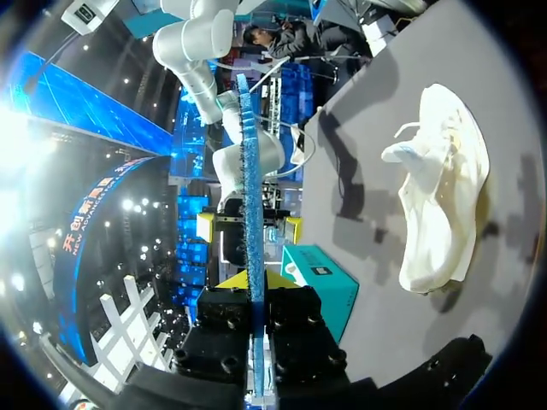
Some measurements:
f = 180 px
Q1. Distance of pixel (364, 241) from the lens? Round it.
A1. ~41 centimetres

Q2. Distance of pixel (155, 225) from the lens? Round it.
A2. ~532 centimetres

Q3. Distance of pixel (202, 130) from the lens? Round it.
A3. ~239 centimetres

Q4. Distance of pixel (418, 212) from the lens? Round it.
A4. ~17 centimetres

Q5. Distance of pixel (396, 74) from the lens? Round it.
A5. ~24 centimetres

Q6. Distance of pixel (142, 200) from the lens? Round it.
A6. ~466 centimetres

